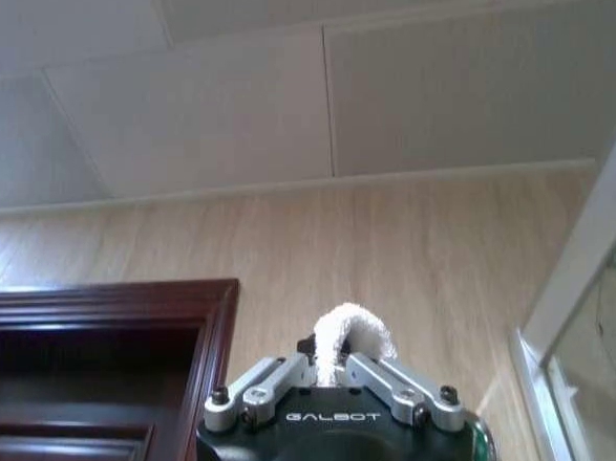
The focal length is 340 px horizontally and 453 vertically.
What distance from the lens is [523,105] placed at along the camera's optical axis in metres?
0.692

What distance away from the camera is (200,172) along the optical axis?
841 millimetres

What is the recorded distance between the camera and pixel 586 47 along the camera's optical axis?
2.055 feet

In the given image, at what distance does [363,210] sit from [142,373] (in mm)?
574

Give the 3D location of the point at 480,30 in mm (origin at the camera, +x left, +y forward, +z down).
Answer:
(-312, 620, -272)

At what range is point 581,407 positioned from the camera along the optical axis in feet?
1.499

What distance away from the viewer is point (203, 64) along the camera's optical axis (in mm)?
686

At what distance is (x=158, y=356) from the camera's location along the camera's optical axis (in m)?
0.741

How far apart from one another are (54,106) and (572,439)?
1.077 m

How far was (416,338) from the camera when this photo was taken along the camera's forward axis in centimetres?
61.7

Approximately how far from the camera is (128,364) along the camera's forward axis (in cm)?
75.8

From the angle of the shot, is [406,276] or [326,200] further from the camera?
[326,200]

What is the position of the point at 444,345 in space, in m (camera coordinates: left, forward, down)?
(-0.243, 0.604, 0.154)

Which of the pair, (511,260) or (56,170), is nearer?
(511,260)

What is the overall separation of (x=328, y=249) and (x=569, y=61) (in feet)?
1.734

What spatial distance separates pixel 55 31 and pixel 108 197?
13.10 inches

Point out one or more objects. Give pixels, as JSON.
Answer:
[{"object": "towel", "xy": [354, 331]}]

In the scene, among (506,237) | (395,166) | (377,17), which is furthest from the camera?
(395,166)
